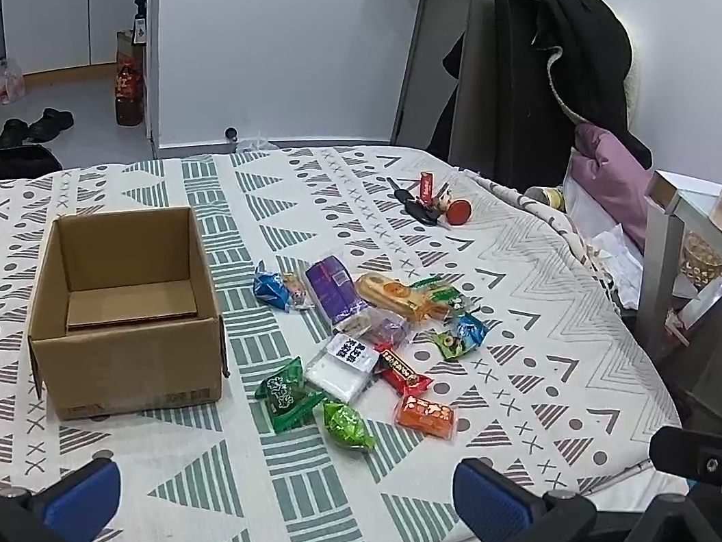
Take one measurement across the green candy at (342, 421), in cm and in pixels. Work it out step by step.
Physical size ≈ 5.8 cm
Endpoints: (324, 404), (370, 449)
Size in the image = sqrt((370 - 324)^2 + (449 - 404)^2) = 64 px
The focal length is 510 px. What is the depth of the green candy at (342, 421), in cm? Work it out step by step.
Depth = focal length * physical size / size in the image = 510 * 5.8 / 64 = 46.2 cm
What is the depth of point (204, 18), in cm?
144.8
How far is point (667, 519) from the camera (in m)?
0.07
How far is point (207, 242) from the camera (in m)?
0.68
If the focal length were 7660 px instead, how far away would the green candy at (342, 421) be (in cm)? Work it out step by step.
Depth = focal length * physical size / size in the image = 7660 * 5.8 / 64 = 694.2 cm
